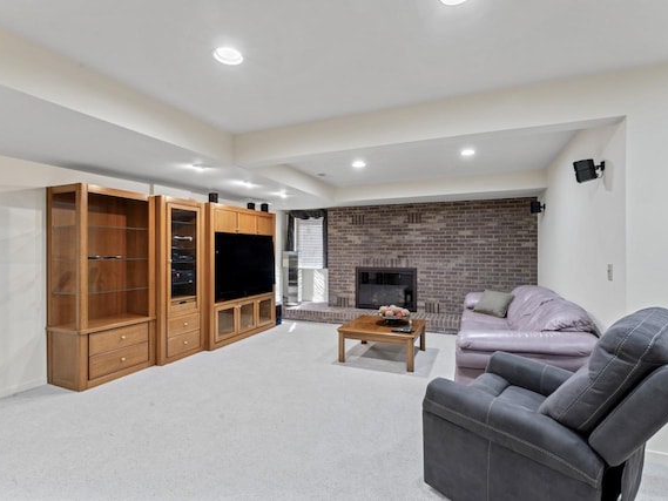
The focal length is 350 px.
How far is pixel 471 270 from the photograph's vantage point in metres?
6.01

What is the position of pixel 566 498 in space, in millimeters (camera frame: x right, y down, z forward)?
(907, 965, 1359)

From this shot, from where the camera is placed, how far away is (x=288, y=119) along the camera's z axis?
9.87 feet

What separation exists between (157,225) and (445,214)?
450 cm

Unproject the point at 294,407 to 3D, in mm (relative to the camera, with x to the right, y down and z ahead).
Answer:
(-319, 1270, 2875)

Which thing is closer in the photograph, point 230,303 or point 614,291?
point 614,291

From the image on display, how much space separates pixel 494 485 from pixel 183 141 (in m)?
3.03

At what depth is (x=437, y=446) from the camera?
69.6 inches

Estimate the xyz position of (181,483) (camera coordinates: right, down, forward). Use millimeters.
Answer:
(-825, 1267, 1946)

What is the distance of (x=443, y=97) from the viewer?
2568 mm

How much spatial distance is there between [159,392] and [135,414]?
0.44 meters

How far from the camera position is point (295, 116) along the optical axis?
2.96 m

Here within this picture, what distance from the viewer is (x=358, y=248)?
6.82 m

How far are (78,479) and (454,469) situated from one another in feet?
6.66

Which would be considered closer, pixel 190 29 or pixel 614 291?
pixel 190 29

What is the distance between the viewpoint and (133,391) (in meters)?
3.23

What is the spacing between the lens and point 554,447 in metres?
1.39

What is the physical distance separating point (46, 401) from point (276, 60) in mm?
3296

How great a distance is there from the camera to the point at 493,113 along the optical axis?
2458 millimetres

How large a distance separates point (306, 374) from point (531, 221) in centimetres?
438

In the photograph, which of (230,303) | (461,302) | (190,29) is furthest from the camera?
(461,302)

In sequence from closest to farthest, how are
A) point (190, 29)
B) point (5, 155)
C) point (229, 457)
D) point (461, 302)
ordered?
point (190, 29), point (229, 457), point (5, 155), point (461, 302)

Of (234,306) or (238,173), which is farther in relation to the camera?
(234,306)
